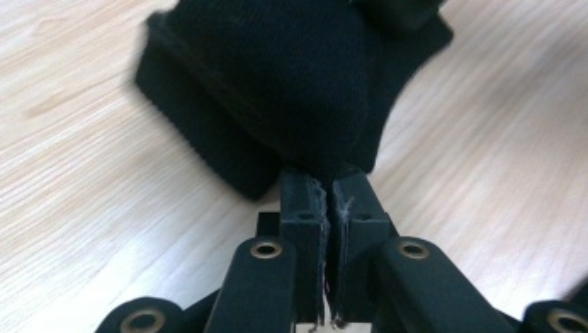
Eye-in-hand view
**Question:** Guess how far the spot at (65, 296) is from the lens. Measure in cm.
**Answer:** 13.1 cm.

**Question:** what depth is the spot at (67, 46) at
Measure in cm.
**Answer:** 20.6 cm.

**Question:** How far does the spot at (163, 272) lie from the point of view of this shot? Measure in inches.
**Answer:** 5.4 in.

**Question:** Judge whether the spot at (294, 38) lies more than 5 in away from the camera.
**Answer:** No.

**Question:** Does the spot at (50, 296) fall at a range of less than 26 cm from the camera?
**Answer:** Yes.

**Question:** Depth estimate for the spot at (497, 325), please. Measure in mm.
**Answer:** 52 mm.

